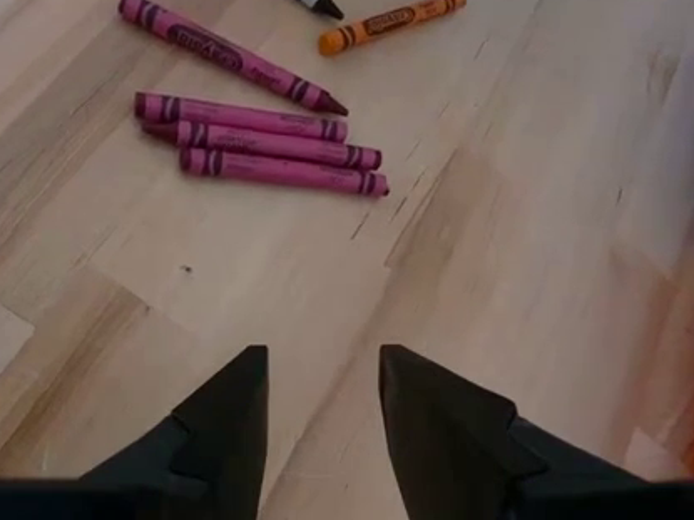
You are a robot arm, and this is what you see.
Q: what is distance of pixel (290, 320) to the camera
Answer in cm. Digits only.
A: 19.4
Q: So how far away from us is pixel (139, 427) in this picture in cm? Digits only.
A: 16.3
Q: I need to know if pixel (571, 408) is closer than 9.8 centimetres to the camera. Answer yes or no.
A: no
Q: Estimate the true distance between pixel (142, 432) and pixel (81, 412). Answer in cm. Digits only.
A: 2.0
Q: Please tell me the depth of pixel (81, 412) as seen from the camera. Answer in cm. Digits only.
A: 15.6
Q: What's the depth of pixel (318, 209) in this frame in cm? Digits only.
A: 20.9
